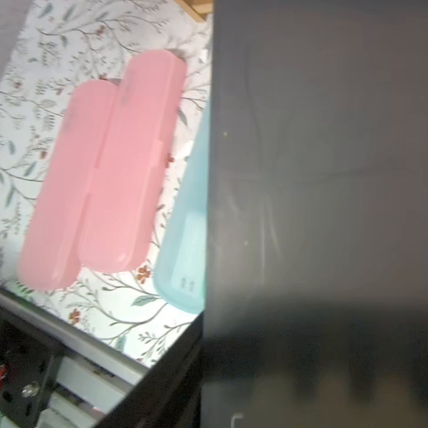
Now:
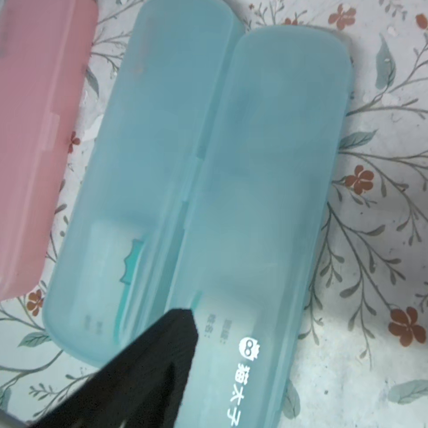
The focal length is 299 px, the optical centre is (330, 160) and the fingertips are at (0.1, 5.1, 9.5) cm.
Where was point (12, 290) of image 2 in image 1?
[130, 263]
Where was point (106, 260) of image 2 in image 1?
[196, 239]
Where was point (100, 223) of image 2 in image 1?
[192, 214]
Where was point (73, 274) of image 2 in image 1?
[173, 250]
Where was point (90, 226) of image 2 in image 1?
[185, 217]
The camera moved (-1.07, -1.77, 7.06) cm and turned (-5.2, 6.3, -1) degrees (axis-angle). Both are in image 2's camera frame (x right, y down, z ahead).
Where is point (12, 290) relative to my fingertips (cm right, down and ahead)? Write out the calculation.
Same point in image 1: (130, 263)
Lens distortion: small
With the camera's turn undone = (130, 263) rotated by (5.2, -6.3, 1) degrees = (83, 237)
Shift in x = 83 − 12 = 71 px
Pixels from centre = 83 − 330 = -247 px
Depth = (focal length × move right − pixels from centre × move ahead) ÷ shift = (299 × (-1.07) − (-247) × 7.06) ÷ 71 = (-319.93 − (-1743.82)) ÷ 71 = 1423.89 ÷ 71 = 20.1 cm
Right of the camera ≈ -21.4 cm
Down from the camera ≈ 8.1 cm
Offset = (right, down, depth) − fingertips = (-21.4, 8.1, 20.1) − (0.1, 5.1, 9.5) = (-21.5, 3.0, 10.6) cm
Would closing now pinch that exact spot? no
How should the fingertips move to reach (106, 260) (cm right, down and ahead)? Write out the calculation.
Same point in image 1: (196, 239)
Lens distortion: small
With the camera's turn undone = (196, 239) rotated by (5.2, -6.3, 1) degrees = (156, 212)
Shift in x = 156 − 106 = 50 px
Pixels from centre = 156 − 330 = -174 px
Depth = (focal length × move right − pixels from centre × move ahead) ÷ shift = (299 × (-1.07) − (-174) × 7.06) ÷ 50 = (-319.93 − (-1228.44)) ÷ 50 = 908.51 ÷ 50 = 18.2 cm
Right of the camera ≈ -13.7 cm
Down from the camera ≈ 5.7 cm
Offset = (right, down, depth) − fingertips = (-13.7, 5.7, 18.2) − (0.1, 5.1, 9.5) = (-13.8, 0.6, 8.7) cm
Would closing now pinch that exact spot? no
